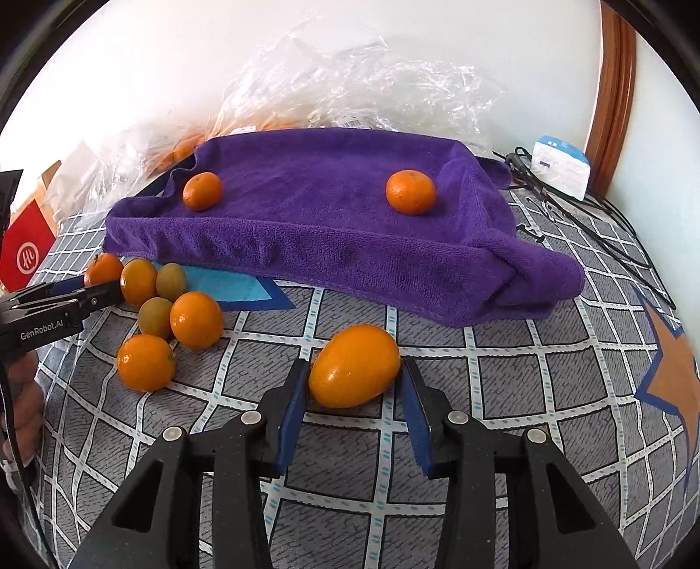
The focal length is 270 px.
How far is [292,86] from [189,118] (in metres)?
0.253

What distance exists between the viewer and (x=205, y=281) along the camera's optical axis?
6.55 inches

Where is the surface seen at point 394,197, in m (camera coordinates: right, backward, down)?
(0.030, -0.193, -0.076)

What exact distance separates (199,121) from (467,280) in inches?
22.62

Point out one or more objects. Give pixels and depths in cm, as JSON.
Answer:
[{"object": "tabletop", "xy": [503, 394], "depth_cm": 11.1}, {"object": "oval orange fruit", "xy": [355, 372], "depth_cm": 10.0}, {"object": "purple towel", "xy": [328, 245], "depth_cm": 13.9}]

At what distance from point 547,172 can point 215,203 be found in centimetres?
40.8

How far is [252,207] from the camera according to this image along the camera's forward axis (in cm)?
21.6

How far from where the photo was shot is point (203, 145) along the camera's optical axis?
0.282 metres

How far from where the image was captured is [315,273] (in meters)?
0.153

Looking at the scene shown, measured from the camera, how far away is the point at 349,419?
0.109 metres

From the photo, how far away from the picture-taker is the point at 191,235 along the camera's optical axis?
157 millimetres

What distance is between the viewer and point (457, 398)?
0.113 metres

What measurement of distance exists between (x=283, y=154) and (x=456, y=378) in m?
0.307

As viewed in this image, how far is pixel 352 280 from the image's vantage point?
0.148 m

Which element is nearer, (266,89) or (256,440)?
(256,440)

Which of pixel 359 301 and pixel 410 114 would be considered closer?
pixel 359 301

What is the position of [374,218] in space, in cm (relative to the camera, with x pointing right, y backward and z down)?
(1.4, -19.9, -6.1)

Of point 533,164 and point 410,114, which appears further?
point 410,114
